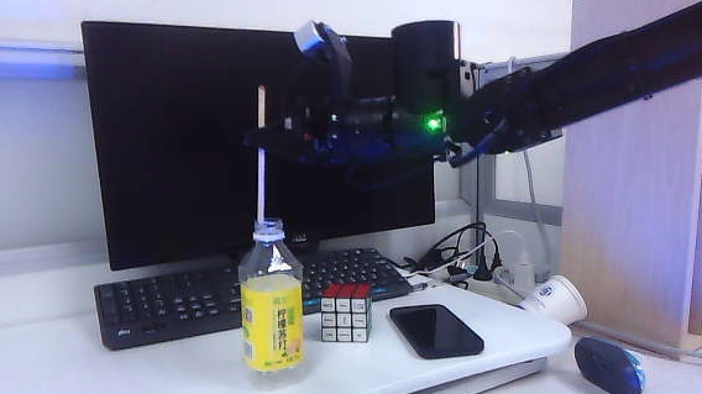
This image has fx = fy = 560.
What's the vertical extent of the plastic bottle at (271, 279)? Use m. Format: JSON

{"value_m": 0.165}

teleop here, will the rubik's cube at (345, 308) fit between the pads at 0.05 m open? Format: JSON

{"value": false}

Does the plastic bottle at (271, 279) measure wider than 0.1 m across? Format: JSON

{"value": false}

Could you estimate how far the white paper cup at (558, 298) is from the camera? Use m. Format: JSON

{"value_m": 0.833}

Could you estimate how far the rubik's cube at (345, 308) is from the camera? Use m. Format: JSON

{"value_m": 0.701}

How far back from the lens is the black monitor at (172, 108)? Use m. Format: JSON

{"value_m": 0.789}

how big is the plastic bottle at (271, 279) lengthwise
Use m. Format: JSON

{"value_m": 0.175}

